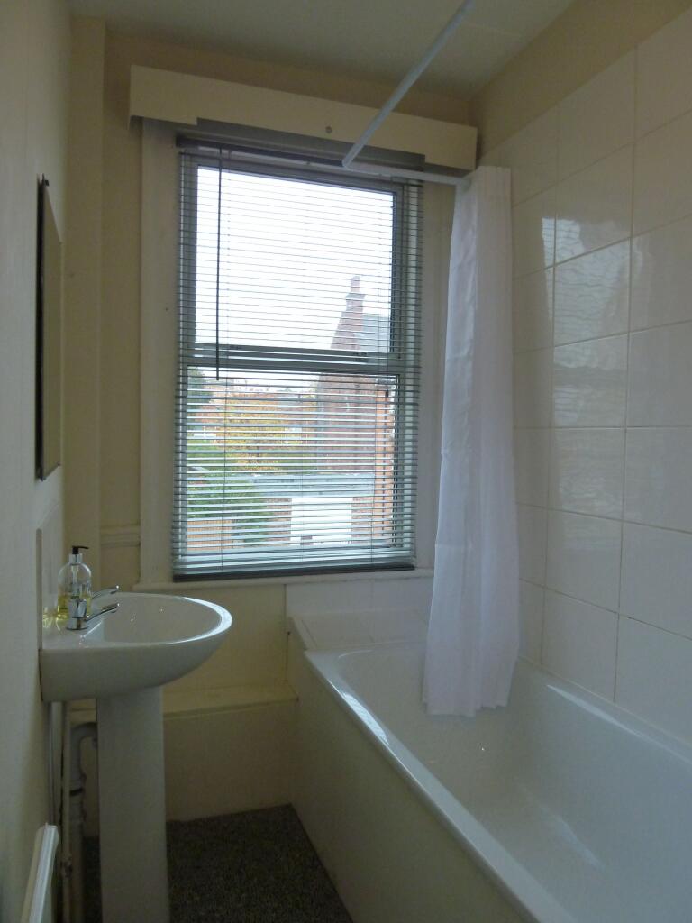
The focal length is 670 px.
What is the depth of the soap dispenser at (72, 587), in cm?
162.7
